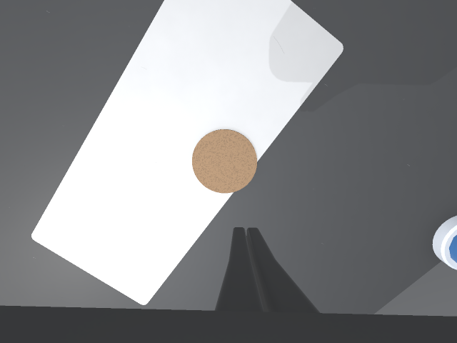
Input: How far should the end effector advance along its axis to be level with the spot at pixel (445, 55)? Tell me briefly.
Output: Around 21.5 cm to go.
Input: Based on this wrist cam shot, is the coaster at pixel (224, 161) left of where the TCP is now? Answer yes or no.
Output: yes
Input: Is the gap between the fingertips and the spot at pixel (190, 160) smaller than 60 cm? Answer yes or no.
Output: yes
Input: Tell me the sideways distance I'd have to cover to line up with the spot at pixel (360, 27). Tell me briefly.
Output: Around 16.2 cm right.
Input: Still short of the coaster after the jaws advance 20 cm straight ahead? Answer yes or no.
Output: yes
